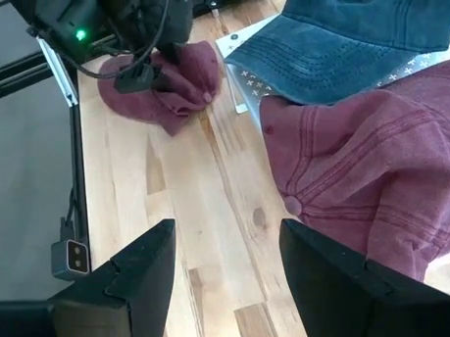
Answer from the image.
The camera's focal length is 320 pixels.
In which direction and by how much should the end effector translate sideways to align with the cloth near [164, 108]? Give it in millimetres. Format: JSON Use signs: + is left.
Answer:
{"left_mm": 68}
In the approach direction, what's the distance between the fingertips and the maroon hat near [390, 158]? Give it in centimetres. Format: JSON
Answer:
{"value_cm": 10.8}
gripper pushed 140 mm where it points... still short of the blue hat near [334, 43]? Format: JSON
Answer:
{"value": true}
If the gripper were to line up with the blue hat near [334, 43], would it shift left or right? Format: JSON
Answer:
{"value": "right"}
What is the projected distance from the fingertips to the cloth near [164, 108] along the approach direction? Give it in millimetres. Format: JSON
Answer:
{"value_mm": 399}
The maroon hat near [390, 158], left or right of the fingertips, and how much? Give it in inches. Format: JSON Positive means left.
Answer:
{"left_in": -4.6}
